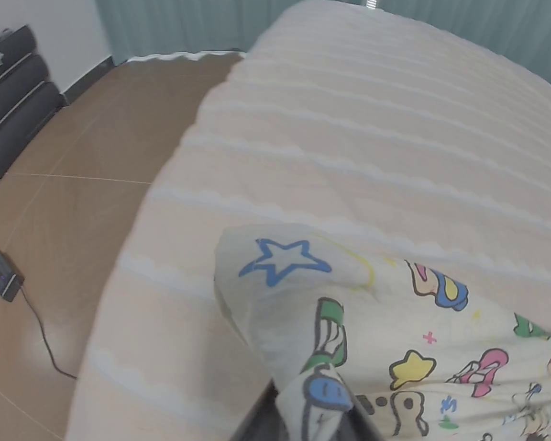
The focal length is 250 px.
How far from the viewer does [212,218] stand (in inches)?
8.24

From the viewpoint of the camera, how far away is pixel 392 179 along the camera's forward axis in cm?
23.5

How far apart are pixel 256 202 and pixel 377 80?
325 millimetres

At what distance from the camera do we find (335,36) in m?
0.503

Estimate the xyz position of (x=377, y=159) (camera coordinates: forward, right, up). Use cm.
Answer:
(25.1, 10.8, 6.7)

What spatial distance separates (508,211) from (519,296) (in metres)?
0.108

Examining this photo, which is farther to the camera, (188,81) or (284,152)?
(188,81)

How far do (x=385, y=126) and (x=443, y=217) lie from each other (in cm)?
14.3

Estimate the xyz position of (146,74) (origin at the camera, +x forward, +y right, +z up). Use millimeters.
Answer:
(1350, -809, 902)

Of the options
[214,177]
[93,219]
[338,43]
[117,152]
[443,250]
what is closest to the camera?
[443,250]

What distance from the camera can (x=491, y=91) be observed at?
413 millimetres

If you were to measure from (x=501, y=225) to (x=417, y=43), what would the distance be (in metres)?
0.619

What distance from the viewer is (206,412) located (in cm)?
12.7

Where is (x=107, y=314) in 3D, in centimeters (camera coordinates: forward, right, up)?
(16.5, -13.0, -6.9)

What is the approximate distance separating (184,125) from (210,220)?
930mm

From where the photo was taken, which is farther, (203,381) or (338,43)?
(338,43)

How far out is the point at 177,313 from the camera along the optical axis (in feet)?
0.538

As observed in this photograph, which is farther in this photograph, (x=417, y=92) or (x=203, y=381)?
(x=417, y=92)

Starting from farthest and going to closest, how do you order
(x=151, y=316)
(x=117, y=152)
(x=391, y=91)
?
(x=117, y=152) > (x=391, y=91) > (x=151, y=316)

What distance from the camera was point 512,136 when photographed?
0.308m

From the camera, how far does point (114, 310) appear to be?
0.166 m

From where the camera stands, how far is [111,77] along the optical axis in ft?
4.568

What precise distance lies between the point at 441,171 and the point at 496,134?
0.201 meters
